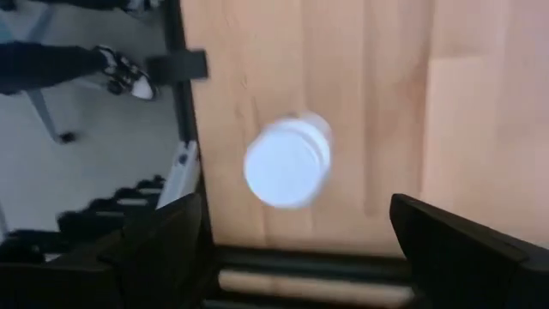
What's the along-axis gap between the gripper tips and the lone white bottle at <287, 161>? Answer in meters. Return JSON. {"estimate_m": 0.043}
